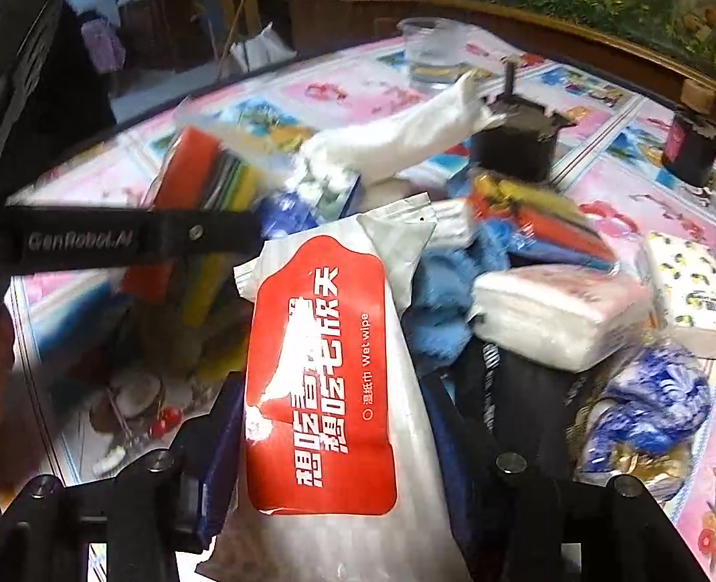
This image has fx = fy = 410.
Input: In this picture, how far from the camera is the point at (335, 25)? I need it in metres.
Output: 1.418 m
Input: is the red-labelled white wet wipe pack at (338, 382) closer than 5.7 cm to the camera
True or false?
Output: False
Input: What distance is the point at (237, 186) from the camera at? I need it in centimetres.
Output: 18.1 cm
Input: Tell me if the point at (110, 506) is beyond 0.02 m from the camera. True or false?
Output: True
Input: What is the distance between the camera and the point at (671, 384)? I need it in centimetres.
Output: 12.8 cm
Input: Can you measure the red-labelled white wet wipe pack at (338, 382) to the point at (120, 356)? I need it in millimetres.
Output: 140 mm
